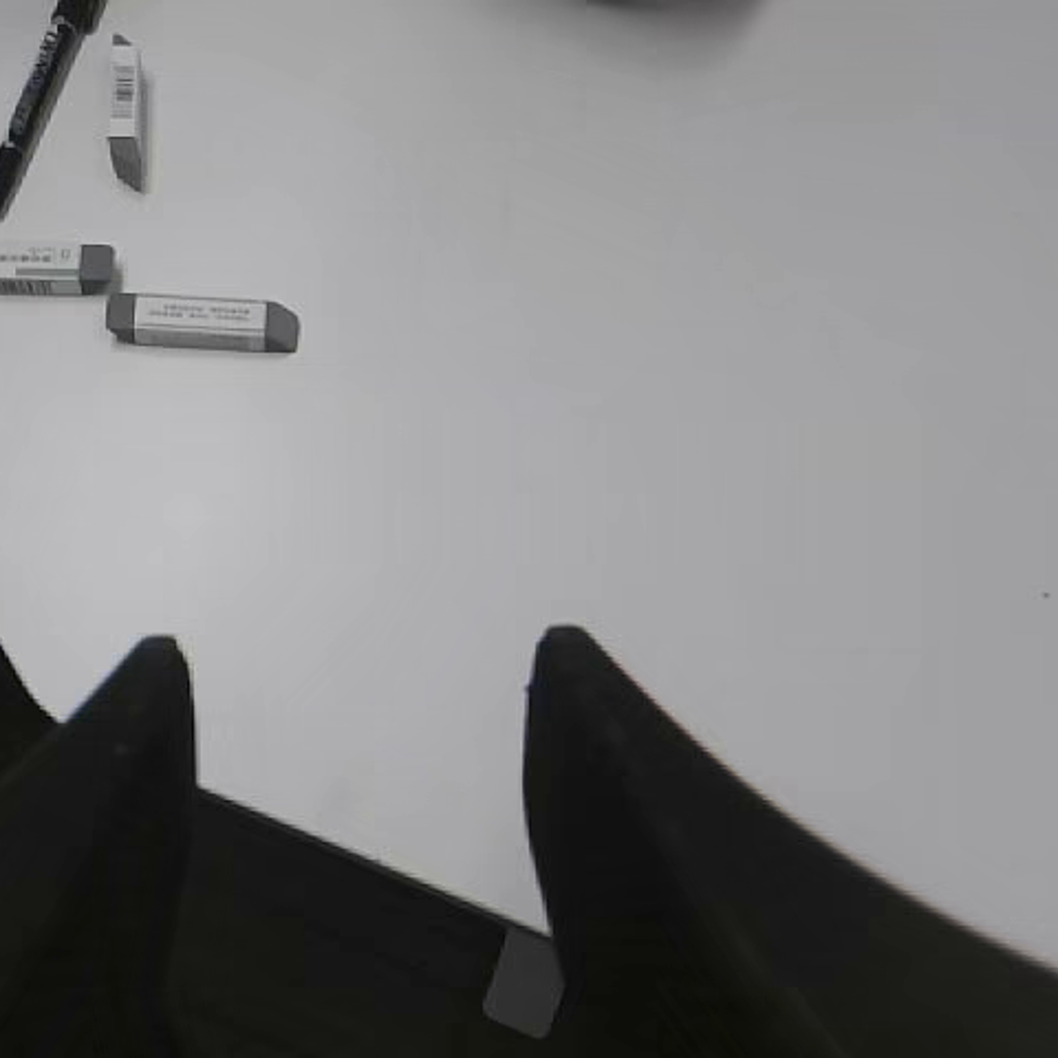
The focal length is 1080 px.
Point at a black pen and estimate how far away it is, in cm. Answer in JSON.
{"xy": [45, 82], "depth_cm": 40.7}
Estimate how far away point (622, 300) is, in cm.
39.1
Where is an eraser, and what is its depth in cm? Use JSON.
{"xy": [170, 320], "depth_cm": 36.4}
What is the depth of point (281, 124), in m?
0.42
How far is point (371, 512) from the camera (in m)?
0.35
